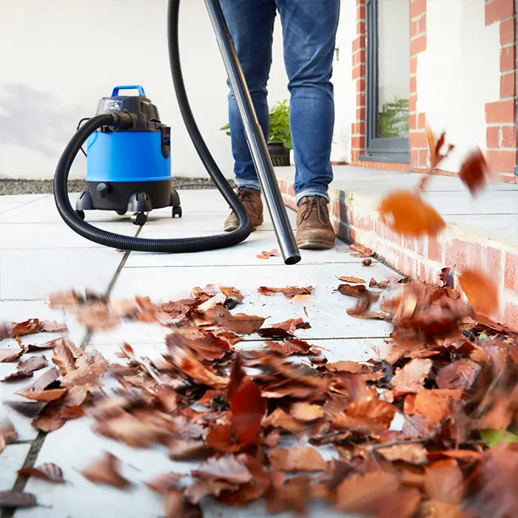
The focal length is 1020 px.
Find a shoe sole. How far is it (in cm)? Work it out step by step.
Position in the image: (315, 245)
Edge pixels: (297, 244), (334, 245)
Size in pixels = sqrt((334 - 297)**2 + (245 - 244)**2) = 37 px
True size ~ 9.9 cm
Depth = focal length * true size / size in pixels = 1020 * 9.9 / 37 = 272.9 cm
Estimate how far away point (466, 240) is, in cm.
210.6
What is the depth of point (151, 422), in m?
1.637
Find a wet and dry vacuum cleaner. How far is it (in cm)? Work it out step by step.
Position in the image: (130, 161)
Edge pixels: (133, 86), (133, 222)
Size in pixels = 222 - 86 = 136 px
True size ~ 44.0 cm
Depth = focal length * true size / size in pixels = 1020 * 44.0 / 136 = 330.0 cm
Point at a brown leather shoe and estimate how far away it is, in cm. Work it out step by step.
Position in the image: (314, 224)
Edge pixels: (310, 196), (317, 249)
Size in pixels = sqrt((317 - 310)**2 + (249 - 196)**2) = 53 px
True size ~ 14.5 cm
Depth = focal length * true size / size in pixels = 1020 * 14.5 / 53 = 279.1 cm
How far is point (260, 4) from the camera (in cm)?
278.7
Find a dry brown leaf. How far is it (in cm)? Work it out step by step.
Position in the image: (131, 431)
Edge pixels: (95, 425), (166, 436)
Size in pixels = sqrt((166 - 95)**2 + (436 - 425)**2) = 72 px
True size ~ 11.4 cm
Depth = focal length * true size / size in pixels = 1020 * 11.4 / 72 = 161.5 cm
